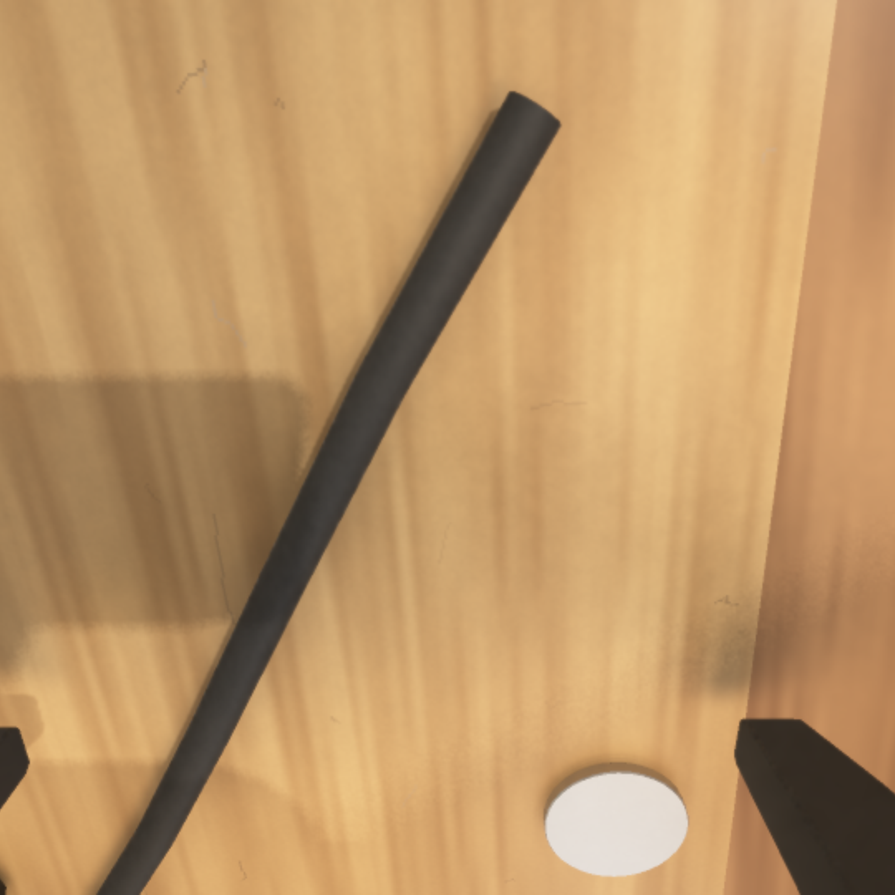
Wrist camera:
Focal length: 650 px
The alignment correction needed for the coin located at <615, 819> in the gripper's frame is 3.4 cm right and 2.2 cm down.
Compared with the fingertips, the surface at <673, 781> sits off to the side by 4.2 cm right.
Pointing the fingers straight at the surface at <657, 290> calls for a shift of 3.2 cm right and 5.5 cm up.
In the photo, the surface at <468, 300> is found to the right of the gripper.
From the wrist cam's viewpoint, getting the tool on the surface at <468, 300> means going up.
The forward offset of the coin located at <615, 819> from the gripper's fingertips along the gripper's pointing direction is 0.7 cm.
